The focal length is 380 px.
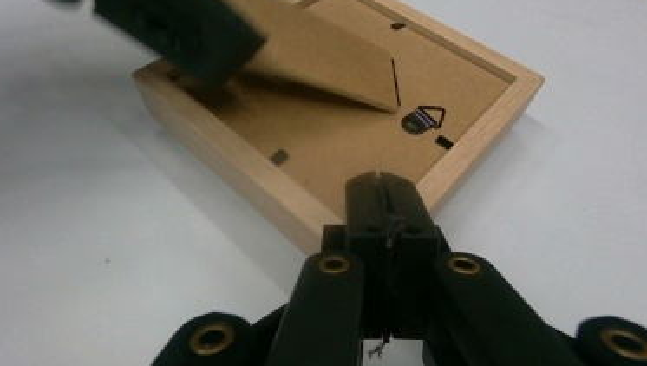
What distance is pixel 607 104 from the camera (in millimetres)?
190

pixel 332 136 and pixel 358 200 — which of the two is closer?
pixel 358 200

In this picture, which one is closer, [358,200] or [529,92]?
[358,200]

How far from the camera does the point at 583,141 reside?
175mm

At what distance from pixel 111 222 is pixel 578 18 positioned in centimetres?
28.7

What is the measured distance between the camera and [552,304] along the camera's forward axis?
0.13 meters

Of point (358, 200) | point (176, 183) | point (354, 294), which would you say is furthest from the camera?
point (176, 183)

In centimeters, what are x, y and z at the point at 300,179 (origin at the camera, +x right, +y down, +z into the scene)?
(-0.7, -0.1, 12.8)

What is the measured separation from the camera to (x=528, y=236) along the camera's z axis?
0.477 feet

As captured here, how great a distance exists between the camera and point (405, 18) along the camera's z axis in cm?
17.7

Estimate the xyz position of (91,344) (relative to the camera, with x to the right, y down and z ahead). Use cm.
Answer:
(-7.4, 5.1, 12.1)

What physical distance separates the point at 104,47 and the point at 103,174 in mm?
85

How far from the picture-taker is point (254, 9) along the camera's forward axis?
12.7 cm

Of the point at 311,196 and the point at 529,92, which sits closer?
the point at 311,196

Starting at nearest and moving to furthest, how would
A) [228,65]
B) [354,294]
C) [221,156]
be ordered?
[354,294]
[228,65]
[221,156]

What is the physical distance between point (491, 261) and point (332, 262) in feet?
0.30

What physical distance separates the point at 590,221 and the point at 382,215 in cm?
12.1

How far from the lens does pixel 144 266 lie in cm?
13.6

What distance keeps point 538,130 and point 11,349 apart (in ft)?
0.73

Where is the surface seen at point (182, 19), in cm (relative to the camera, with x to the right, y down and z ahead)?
(-3.7, -4.3, 10.2)

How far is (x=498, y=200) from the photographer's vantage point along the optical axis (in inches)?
6.10

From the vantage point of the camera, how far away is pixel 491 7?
9.38 inches

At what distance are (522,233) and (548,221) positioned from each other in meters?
0.01
